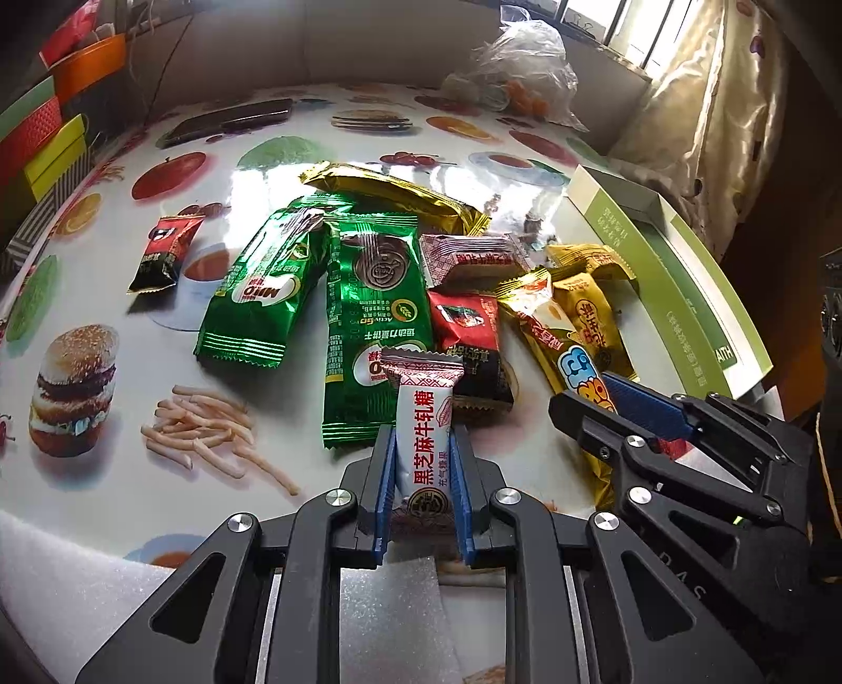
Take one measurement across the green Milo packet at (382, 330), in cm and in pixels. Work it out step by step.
Physical span ≈ 4.6 cm
Edge pixels: (329, 330), (431, 331)
Span in pixels = √((431 - 329)² + (331 - 330)²) = 102 px
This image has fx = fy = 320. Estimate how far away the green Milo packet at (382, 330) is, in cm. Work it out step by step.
Distance from the camera = focal length · physical span / span in pixels = 320 · 4.6 / 102 = 14.4 cm
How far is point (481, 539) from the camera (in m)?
0.069
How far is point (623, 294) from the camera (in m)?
0.206
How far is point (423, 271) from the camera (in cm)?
16.5
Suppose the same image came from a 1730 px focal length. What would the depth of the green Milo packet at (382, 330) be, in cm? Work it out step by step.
Distance from the camera = focal length · physical span / span in pixels = 1730 · 4.6 / 102 = 78.0 cm
